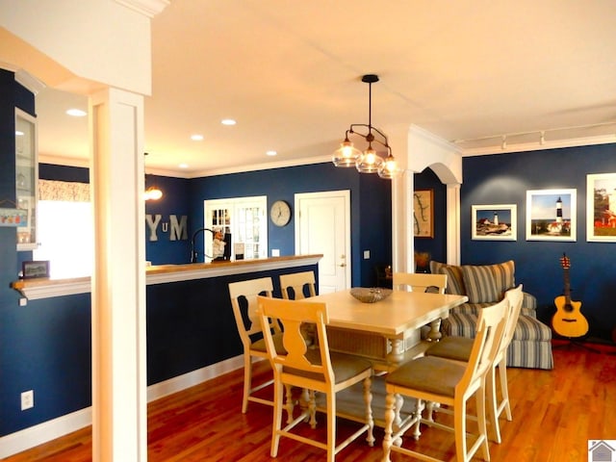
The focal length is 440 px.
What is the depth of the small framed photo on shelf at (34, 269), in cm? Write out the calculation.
Endpoints: (21, 270), (49, 269)
Physical size ≈ 18.1 cm
Size in pixels = √((49 - 21)² + (270 - 269)²) = 28 px
Depth = focal length × physical size / size in pixels = 440 × 18.1 / 28 = 284.4 cm
